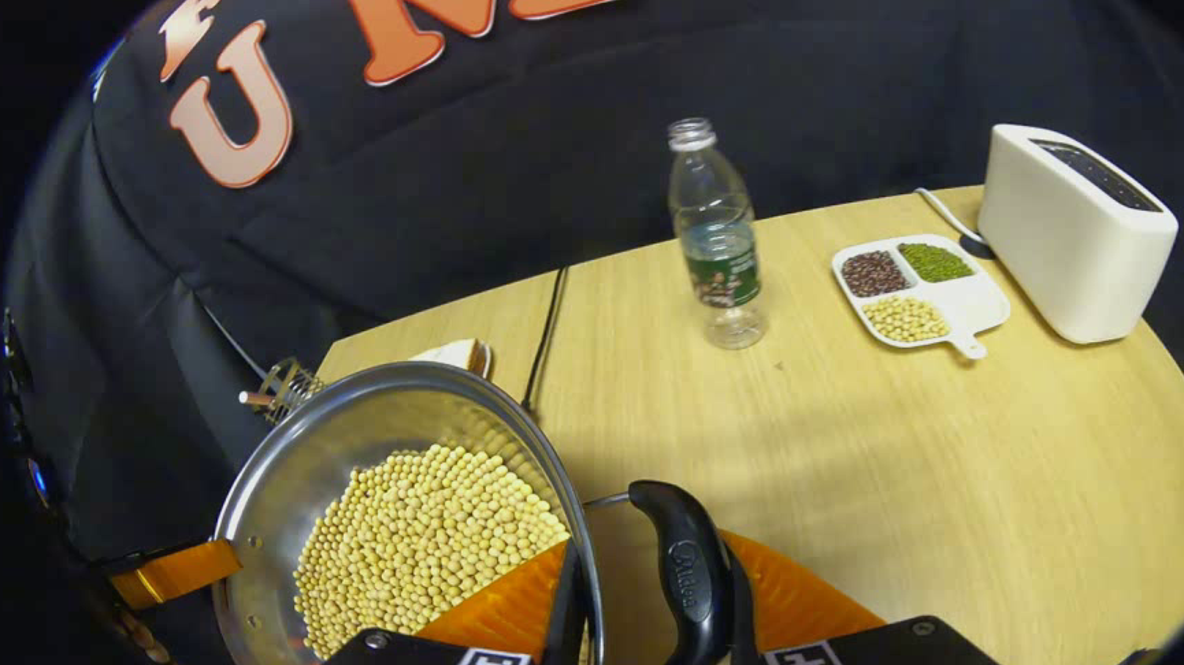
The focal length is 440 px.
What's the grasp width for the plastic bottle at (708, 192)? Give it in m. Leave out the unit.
0.056
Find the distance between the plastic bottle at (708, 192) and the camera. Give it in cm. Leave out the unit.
28.5
